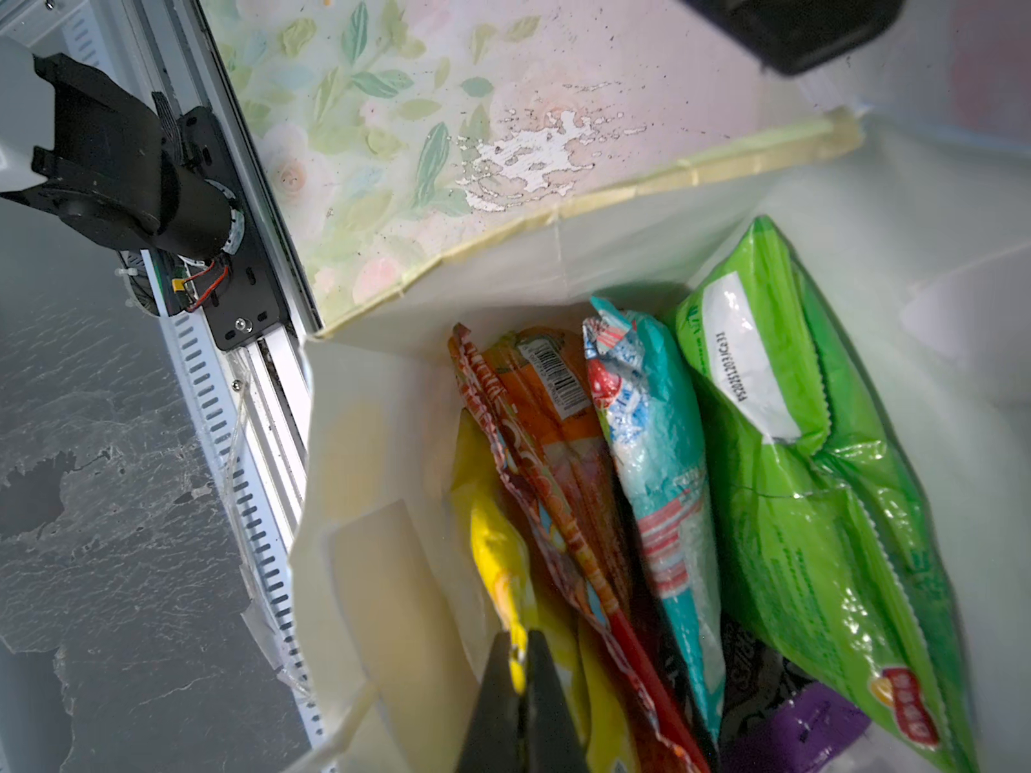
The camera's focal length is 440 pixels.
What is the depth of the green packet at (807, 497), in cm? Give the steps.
Real span ~ 14.9 cm
Opposite edges: (734, 250), (873, 720)
Apparent span = sqrt((873 - 734)**2 + (720 - 250)**2) = 490 px
Depth = focal length * real span / apparent span = 440 * 14.9 / 490 = 13.4 cm
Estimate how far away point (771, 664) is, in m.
0.208
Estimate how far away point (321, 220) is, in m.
0.374
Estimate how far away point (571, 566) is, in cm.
13.8
